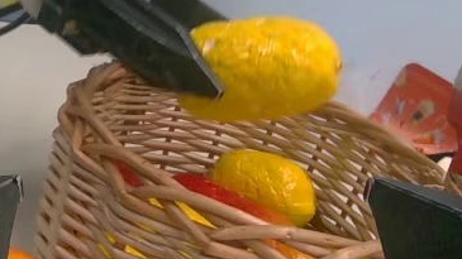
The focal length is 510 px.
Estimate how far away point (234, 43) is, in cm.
19.9
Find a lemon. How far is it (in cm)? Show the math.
Pixel: (279, 65)
Opposite edges: (256, 17), (262, 119)
Span in pixels = sqrt((262 - 256)^2 + (119 - 17)^2) = 102 px
Actual span ≈ 4.2 cm
Distance from the camera = focal length * actual span / span in pixels = 510 * 4.2 / 102 = 21.0 cm
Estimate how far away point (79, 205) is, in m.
0.20
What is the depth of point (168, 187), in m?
0.17
